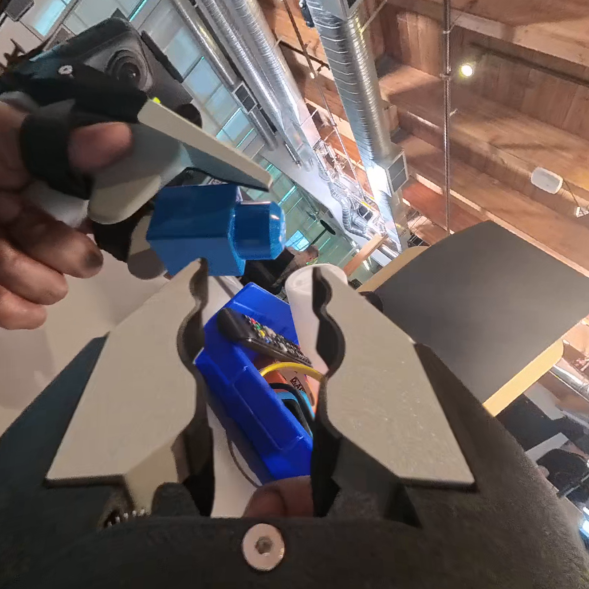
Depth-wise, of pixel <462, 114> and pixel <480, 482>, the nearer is pixel <480, 482>.
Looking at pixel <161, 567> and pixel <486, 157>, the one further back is pixel <486, 157>.
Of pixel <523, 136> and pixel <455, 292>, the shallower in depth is pixel <455, 292>.
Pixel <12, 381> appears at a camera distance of 6.9 inches.
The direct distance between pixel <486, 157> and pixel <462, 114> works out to 36.2 inches.
